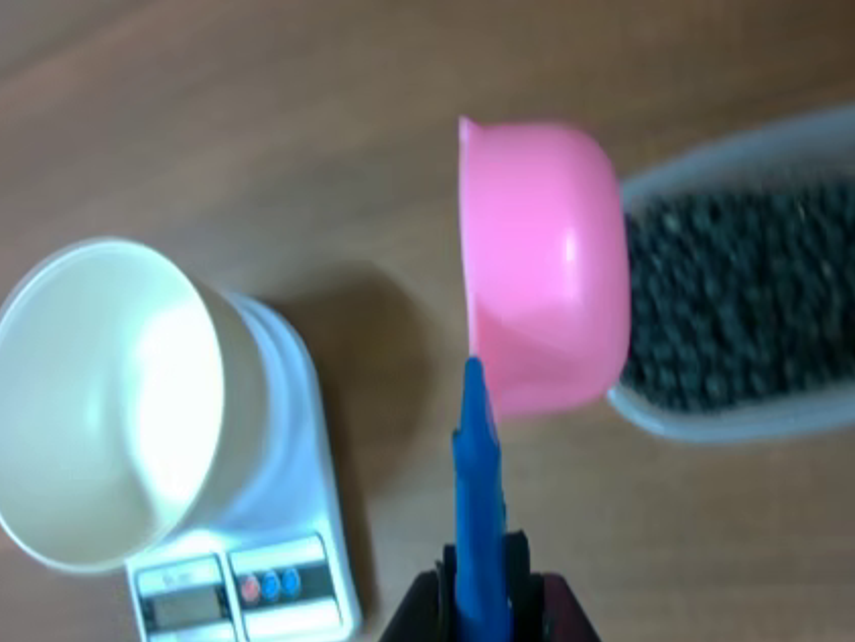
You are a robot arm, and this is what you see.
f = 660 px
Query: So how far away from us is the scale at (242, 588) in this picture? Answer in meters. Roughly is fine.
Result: 0.39 m
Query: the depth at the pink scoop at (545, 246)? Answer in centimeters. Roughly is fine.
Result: 12 cm
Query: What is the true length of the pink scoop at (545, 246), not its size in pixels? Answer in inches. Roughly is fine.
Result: 2 in
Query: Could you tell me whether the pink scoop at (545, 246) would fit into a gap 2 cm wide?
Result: no
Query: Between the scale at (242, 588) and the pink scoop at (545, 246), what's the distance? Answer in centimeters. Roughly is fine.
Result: 34 cm
